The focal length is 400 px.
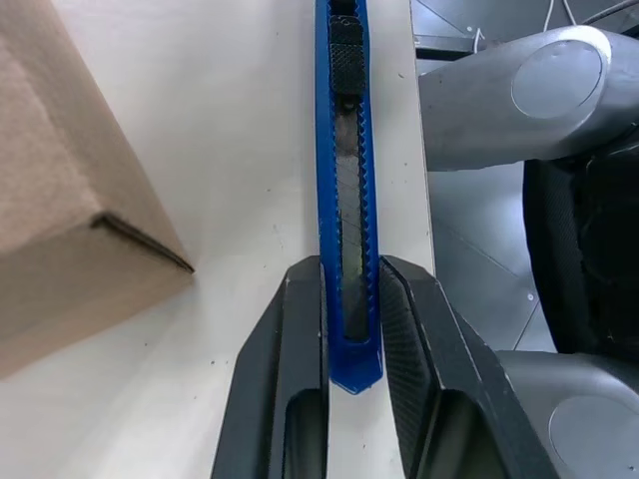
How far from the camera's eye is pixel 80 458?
3.68 inches

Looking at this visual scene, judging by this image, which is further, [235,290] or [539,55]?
[539,55]

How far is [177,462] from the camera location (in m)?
0.095

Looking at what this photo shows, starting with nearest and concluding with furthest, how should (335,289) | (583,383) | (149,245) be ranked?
(149,245), (335,289), (583,383)

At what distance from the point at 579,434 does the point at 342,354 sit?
0.763 feet

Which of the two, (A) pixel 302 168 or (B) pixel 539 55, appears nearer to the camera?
(A) pixel 302 168

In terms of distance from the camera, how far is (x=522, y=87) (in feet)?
0.951

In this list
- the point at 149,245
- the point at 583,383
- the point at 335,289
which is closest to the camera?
the point at 149,245

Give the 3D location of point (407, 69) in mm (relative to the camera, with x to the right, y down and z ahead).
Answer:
(28, -55, 125)

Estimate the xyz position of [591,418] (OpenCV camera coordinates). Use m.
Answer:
(0.168, 0.110, 0.238)

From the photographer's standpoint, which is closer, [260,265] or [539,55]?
[260,265]

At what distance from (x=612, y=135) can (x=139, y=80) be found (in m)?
0.309

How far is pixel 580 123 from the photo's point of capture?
0.276m

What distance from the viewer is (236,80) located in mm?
114

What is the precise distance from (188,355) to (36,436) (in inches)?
1.56

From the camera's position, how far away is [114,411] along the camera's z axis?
9.6 centimetres

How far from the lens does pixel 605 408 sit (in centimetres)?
23.7

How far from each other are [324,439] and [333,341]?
0.030m

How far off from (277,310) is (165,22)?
9.7cm

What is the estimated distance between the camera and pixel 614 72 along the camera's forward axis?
10.22 inches

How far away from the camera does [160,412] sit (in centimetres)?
9.7

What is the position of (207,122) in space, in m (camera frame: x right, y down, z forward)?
(-0.031, -0.034, 0.111)

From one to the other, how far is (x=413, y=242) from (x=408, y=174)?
0.021m
